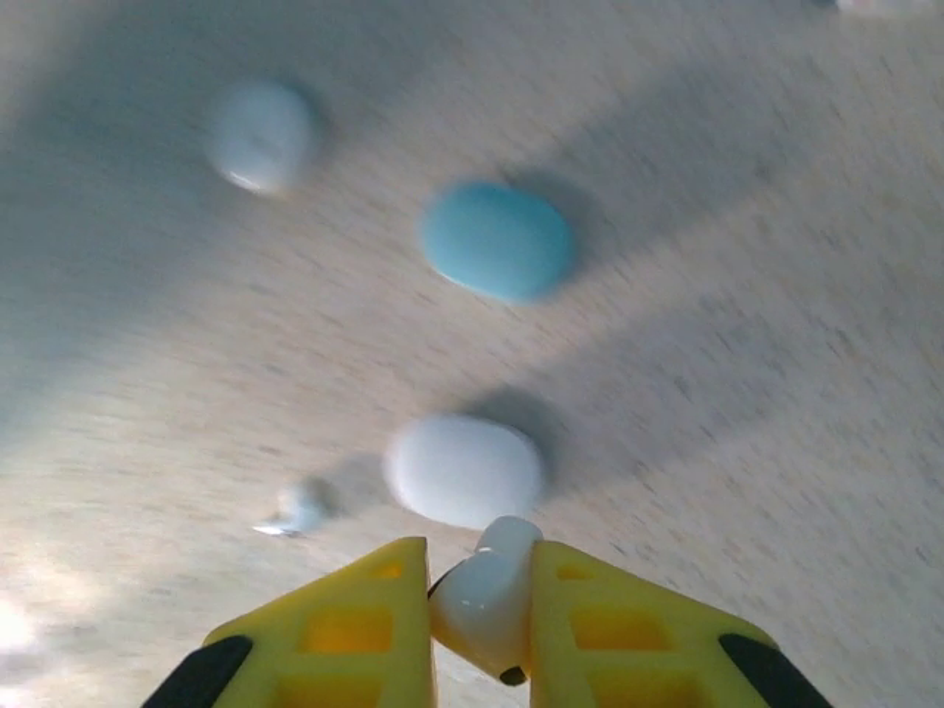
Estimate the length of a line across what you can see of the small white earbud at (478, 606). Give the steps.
True size ≈ 2.0 cm
Edge pixels: (470, 662), (492, 522)
Size in the image = √((492 - 470)² + (662 - 522)²) = 142 px
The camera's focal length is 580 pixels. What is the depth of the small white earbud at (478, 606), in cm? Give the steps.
Depth = focal length · true size / size in the image = 580 · 2.0 / 142 = 8.2 cm
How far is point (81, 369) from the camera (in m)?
0.29
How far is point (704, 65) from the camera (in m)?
0.23
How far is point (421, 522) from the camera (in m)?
0.24
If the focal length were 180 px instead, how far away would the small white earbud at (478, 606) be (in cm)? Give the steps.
Depth = focal length · true size / size in the image = 180 · 2.0 / 142 = 2.5 cm
